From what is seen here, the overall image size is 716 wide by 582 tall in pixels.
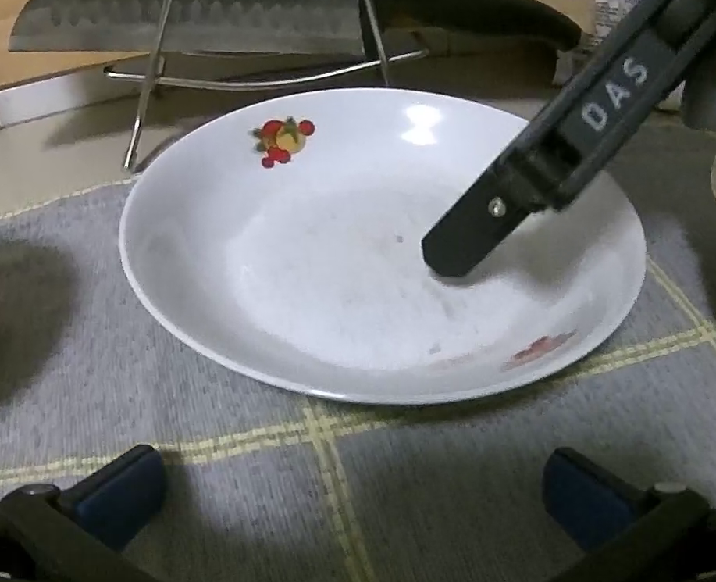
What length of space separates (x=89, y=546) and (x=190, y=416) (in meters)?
0.088

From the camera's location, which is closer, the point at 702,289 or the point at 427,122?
the point at 702,289

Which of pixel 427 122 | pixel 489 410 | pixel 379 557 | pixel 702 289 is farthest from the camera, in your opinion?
pixel 427 122

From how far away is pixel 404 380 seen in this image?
0.537 feet

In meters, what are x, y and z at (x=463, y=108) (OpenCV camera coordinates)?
(0.048, -0.083, 0.254)

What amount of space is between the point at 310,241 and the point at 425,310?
54 mm

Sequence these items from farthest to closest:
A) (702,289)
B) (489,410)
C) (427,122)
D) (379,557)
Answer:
(427,122), (702,289), (489,410), (379,557)

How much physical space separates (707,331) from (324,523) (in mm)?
154

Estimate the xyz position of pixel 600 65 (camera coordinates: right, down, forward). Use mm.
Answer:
(56, -53, 120)

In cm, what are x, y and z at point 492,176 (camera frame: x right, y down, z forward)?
(3.7, -3.2, 15.6)

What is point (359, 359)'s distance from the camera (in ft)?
0.575

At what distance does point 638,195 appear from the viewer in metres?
0.260

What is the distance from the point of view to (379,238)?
0.221 m

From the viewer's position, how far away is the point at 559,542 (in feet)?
0.437

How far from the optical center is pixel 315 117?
10.08 inches

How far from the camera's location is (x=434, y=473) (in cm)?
15.0

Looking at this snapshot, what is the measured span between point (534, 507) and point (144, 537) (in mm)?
102

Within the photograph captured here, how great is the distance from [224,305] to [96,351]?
0.047 meters

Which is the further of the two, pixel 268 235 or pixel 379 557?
pixel 268 235

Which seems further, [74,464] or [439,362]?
[439,362]

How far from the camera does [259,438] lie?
0.158m

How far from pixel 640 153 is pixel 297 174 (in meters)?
0.193

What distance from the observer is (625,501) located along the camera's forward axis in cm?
9.8
